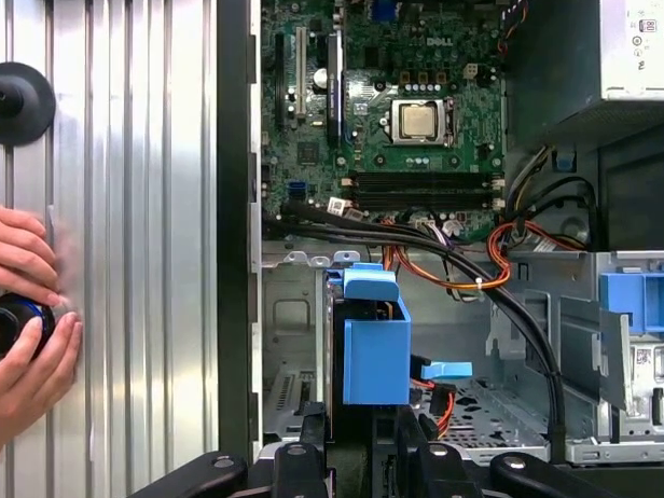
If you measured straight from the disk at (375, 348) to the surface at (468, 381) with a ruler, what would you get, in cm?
About 35.5cm.
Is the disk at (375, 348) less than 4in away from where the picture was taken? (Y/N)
N.
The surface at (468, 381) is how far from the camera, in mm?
About 436mm.
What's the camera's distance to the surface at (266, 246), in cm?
About 43.0cm.
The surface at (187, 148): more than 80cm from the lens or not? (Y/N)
N.
